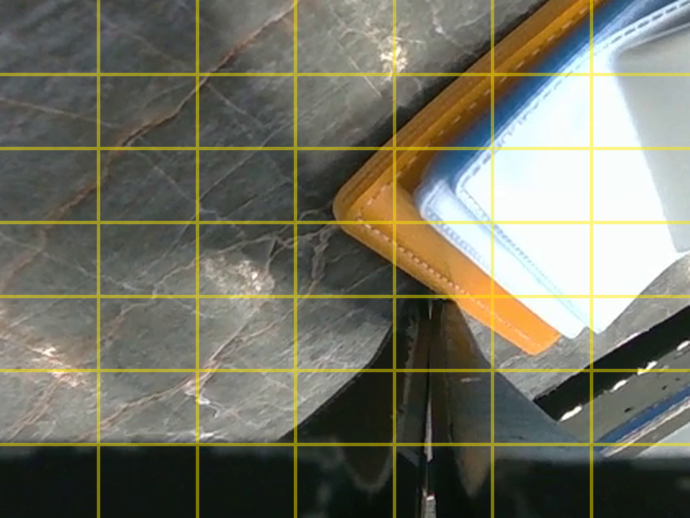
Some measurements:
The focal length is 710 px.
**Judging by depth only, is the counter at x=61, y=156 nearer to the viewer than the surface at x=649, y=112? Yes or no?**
yes

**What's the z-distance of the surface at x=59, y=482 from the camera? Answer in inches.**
roughly 1.4 inches

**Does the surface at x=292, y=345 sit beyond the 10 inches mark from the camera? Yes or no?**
no

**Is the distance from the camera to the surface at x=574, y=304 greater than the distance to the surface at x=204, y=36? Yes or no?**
yes

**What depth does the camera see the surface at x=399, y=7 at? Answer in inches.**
roughly 3.5 inches

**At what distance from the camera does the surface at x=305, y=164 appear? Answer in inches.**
roughly 4.1 inches

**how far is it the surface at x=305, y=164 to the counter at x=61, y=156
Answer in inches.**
roughly 1.3 inches

